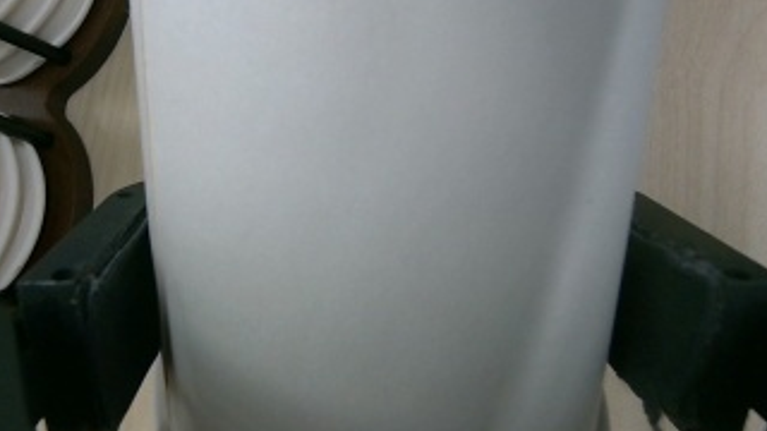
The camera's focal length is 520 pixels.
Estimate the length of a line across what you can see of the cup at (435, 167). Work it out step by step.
Physical size ≈ 6.4 cm
Edge pixels: (145, 167), (636, 167)
Size in the image = 636 − 145 = 491 px
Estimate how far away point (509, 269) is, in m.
0.064
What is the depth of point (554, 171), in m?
0.062
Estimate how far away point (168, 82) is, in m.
0.063
